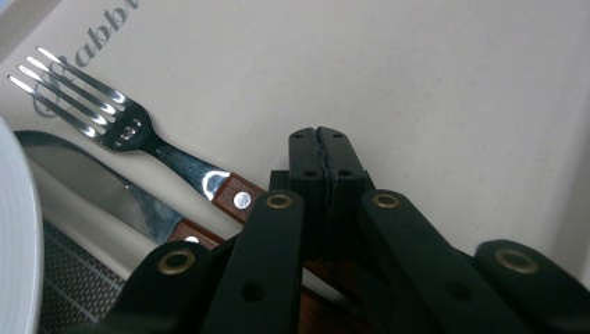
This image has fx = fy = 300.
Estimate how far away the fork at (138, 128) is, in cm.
12.6
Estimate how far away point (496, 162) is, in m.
0.10
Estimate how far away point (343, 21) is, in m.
0.13
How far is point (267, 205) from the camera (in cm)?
7.4
